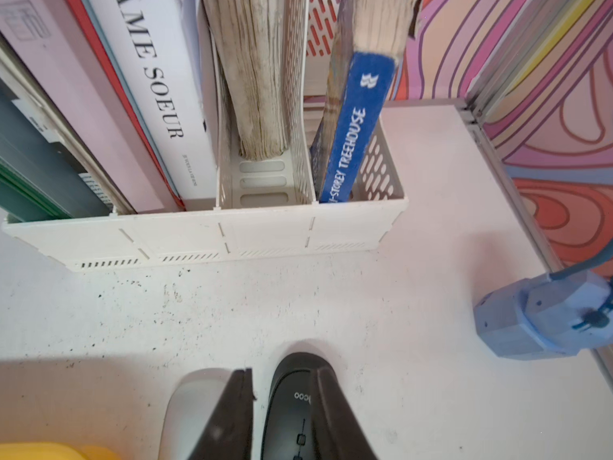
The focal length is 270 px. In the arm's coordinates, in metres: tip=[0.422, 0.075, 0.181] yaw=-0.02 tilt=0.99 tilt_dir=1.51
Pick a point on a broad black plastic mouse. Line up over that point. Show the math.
Broad black plastic mouse: at (288, 439)
Going straight down, the gripper lands at: (278, 394)
Offset right in the picture ≈ 0.010 m
Offset up in the picture ≈ -0.030 m
Picture right, in the arm's axes = (cos(yaw), sin(yaw)) = (cos(-0.02), sin(-0.02)) = (1.000, -0.020)
Picture up, in the arm's axes = (-sin(yaw), cos(yaw)) = (0.020, 1.000)
Move = offset right · picture right + offset up · picture up = 0.010 · (1.000, -0.020) + (-0.030) · (0.020, 1.000) = (0.009, -0.030) m
Goal = tip + move = (0.422, 0.075) + (0.009, -0.030) = (0.431, 0.045) m
Length of the move = √(0.009² + (-0.030)²) = 0.031 m
Lined up to begin with (within 0.02 m)? 0.031 ≥ 0.02, so no
